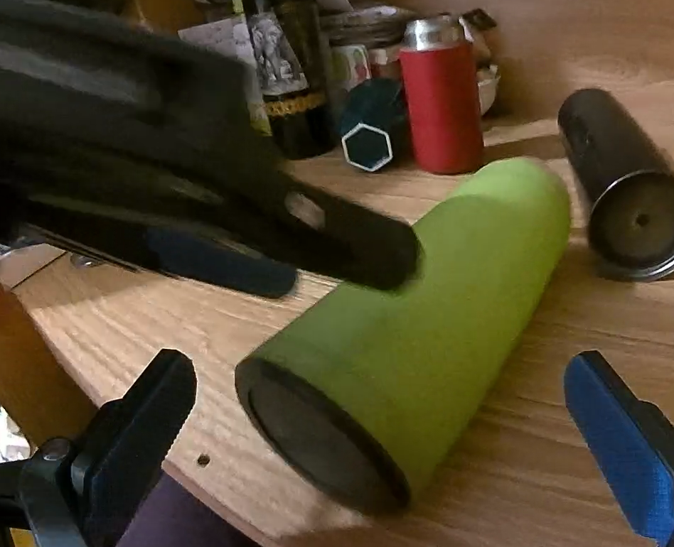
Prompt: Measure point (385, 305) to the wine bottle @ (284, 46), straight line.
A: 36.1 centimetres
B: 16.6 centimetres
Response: A

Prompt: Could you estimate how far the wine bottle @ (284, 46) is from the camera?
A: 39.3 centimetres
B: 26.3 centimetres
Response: A

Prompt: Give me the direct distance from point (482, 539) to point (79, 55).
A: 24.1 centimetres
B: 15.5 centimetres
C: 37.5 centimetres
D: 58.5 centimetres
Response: B

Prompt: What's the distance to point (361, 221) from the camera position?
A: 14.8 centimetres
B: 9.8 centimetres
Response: B

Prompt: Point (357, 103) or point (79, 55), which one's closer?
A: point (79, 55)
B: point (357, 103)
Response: A

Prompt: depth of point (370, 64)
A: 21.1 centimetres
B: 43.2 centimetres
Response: B

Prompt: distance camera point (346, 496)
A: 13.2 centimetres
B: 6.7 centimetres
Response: A

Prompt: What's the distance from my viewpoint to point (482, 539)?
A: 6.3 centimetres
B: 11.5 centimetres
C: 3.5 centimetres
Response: B

